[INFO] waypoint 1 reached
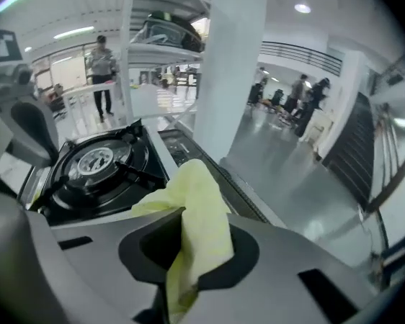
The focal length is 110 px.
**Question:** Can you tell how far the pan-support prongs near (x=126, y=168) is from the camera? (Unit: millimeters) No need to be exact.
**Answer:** Somewhere near 133 mm.

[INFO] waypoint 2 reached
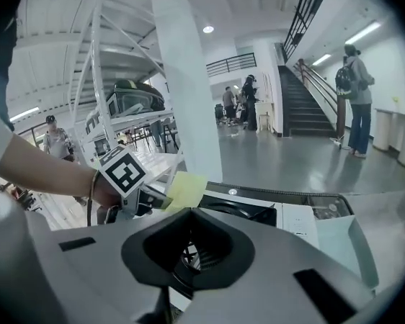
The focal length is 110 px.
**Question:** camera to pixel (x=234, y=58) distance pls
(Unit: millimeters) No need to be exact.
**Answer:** It's about 4007 mm away.

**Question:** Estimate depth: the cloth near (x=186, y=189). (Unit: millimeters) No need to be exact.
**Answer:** I'd say 262 mm.

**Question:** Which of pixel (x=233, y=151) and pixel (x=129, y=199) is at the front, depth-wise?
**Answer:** Pixel (x=129, y=199) is the nearer one.

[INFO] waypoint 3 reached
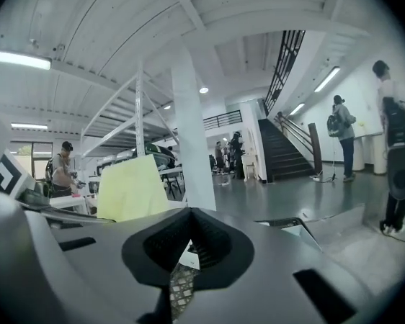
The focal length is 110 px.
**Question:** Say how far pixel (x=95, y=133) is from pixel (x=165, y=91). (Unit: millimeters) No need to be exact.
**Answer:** approx 1639 mm

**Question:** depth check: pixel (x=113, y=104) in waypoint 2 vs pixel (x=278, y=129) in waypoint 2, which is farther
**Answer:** Pixel (x=278, y=129) in waypoint 2 sits farther back.

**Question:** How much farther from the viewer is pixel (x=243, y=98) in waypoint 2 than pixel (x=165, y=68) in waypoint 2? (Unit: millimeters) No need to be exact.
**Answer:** Pixel (x=243, y=98) in waypoint 2 is farther by 2241 mm.

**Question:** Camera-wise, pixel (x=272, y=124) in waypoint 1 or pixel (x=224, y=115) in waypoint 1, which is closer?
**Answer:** Pretty sure it's pixel (x=224, y=115) in waypoint 1.

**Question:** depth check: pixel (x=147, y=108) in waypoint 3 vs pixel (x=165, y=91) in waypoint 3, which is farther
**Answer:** Pixel (x=147, y=108) in waypoint 3 lies farther out.

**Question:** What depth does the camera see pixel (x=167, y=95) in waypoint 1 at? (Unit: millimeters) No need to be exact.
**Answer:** Around 1068 mm.

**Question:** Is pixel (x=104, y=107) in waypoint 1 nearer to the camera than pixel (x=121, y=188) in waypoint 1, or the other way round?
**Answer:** It looks like pixel (x=121, y=188) in waypoint 1 is nearer.

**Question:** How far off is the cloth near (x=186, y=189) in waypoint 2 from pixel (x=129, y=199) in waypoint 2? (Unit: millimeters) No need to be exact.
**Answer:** Looks like 131 mm.

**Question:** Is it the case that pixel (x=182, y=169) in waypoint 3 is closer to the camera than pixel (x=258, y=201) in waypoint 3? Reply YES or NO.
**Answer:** YES

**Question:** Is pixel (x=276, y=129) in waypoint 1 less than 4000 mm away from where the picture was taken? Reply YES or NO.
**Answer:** YES

